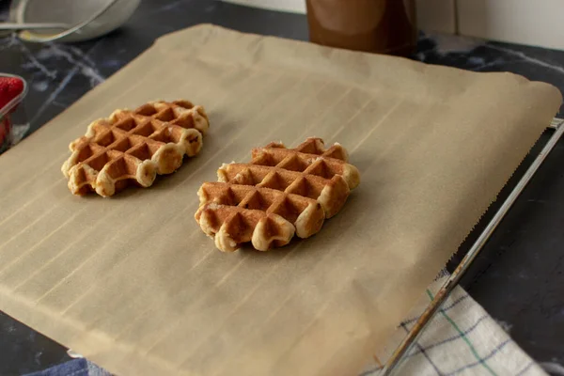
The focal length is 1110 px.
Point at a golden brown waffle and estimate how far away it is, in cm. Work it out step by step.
Pixel: (275, 195)
Endpoints: (198, 223), (352, 166)
Size in pixels = sqrt((352 - 198)^2 + (223 - 166)^2) = 164 px
True size: about 10.3 cm
Depth = focal length * true size / size in pixels = 1110 * 10.3 / 164 = 69.7 cm
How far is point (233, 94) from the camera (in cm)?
83.6
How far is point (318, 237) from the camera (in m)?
0.681
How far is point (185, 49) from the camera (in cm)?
90.2
